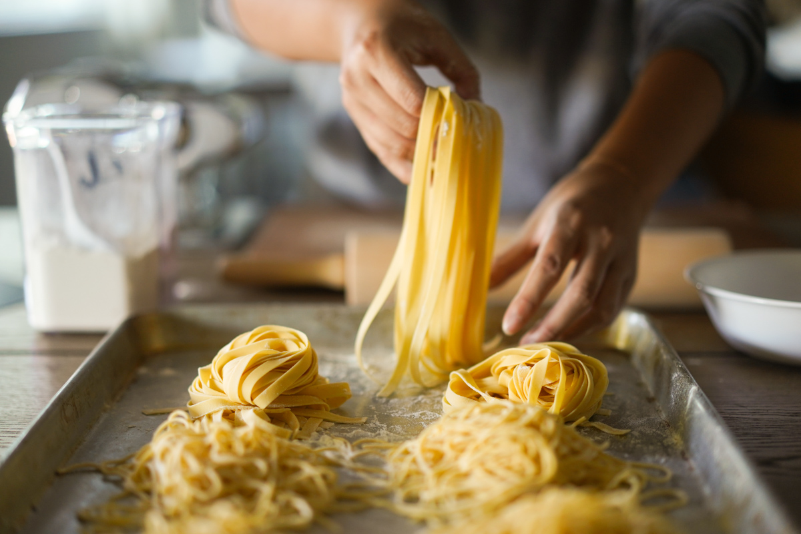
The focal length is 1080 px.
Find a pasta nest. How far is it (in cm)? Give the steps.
Location: (498, 462)
Edges: (390, 469), (661, 469)
Size in pixels = 661 - 390 = 271 px
True size ≈ 15.1 cm
Distance from the camera = focal length × true size / size in pixels = 1080 × 15.1 / 271 = 60.2 cm
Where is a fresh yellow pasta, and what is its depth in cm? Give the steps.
Location: (444, 241)
Edges: (423, 382), (466, 101)
Size in pixels = √((466 - 423)² + (382 - 101)²) = 284 px
True size ≈ 19.6 cm
Distance from the camera = focal length × true size / size in pixels = 1080 × 19.6 / 284 = 74.5 cm
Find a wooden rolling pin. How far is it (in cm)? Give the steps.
Location: (382, 247)
Edges: (221, 268), (730, 247)
Size in pixels = √((730 - 221)² + (268 - 247)²) = 509 px
True size ≈ 42.3 cm
Distance from the camera = focal length × true size / size in pixels = 1080 × 42.3 / 509 = 89.8 cm
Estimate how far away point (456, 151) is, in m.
0.72
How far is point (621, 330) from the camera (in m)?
0.79
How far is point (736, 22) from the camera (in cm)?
93.3
